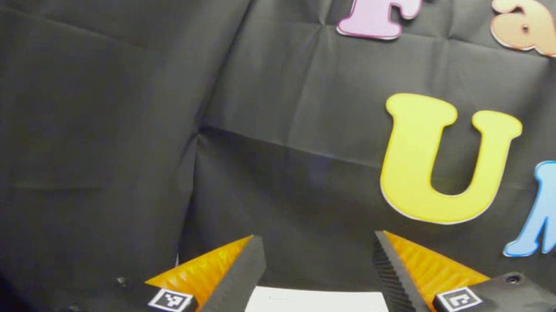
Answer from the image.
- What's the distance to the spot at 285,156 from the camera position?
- 47.8 centimetres
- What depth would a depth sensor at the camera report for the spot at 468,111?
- 35.4 centimetres
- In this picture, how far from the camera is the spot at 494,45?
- 31.0 centimetres
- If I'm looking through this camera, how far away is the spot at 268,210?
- 51.1 centimetres
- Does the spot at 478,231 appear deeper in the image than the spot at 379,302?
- yes
